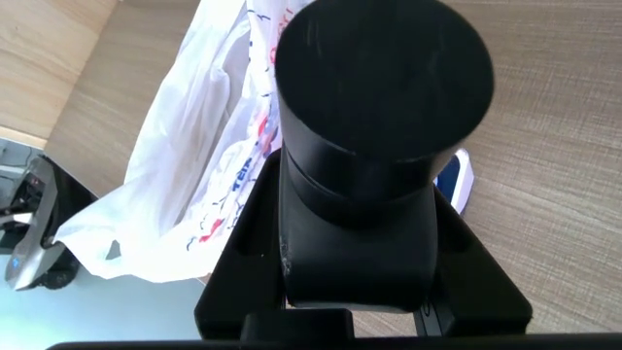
Along the camera's viewing axis, the surface at (173,267) is 0.315 metres out.
The estimated depth of the surface at (113,219) from the camera is 0.303 metres.
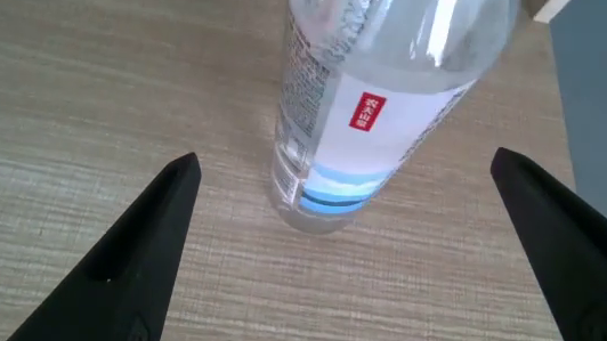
Along the camera's viewing axis, the surface at (551,264) is 0.088 metres out.
The estimated depth of the surface at (358,218) from the camera is 0.243 metres.
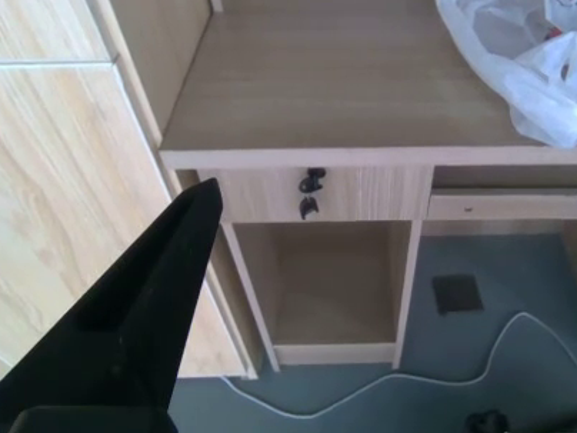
Along the camera's viewing axis, the surface at (504,296) is 1.042 metres out.
The estimated depth of the surface at (546,309) from the camera is 1.012 metres.
